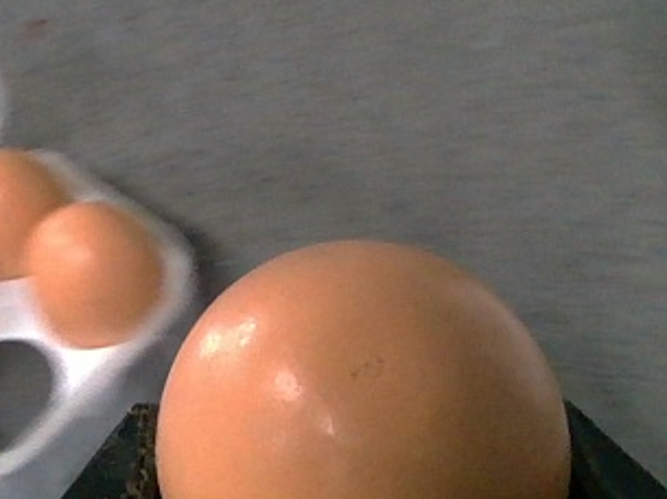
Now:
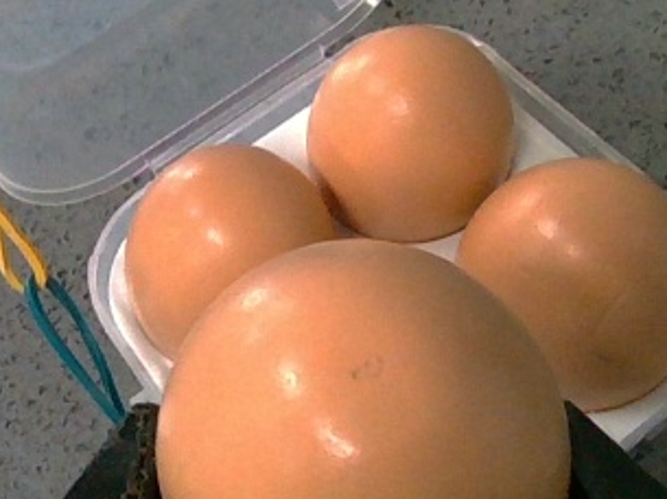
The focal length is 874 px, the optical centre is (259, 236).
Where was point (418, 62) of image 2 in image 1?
[0, 166]
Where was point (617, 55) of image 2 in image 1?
[175, 155]
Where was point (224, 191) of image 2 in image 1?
out of view
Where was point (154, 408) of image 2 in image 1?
on the gripper
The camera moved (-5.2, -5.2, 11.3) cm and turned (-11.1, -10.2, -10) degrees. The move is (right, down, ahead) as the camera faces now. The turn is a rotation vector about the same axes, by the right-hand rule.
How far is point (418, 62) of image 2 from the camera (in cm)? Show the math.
In image 1: (0, 166)
Lens distortion: small
With the camera's turn undone = (0, 166) rotated by (11.1, 10.2, 10) degrees = (186, -35)
Disparity in x = 186 - 418 = -232 px
Pixels from centre = 186 - 259 = -73 px
Depth = (focal length · move right - pixels from centre · move ahead) / disparity = (874 · (-5.2) - (-73) · 11.3) / (-232) = (-4544.8 - (-824.9)) / (-232) = -3719.9 / (-232) = 16.0 cm
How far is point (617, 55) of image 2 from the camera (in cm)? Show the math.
In image 1: (175, 155)
Lens distortion: small
With the camera's turn undone = (175, 155) rotated by (11.1, 10.2, 10) degrees = (362, -21)
Disparity in x = 362 - 617 = -255 px
Pixels from centre = 362 - 259 = 103 px
Depth = (focal length · move right - pixels from centre · move ahead) / disparity = (874 · (-5.2) - 103 · 11.3) / (-255) = (-4544.8 - 1163.9) / (-255) = -5708.7 / (-255) = 22.4 cm
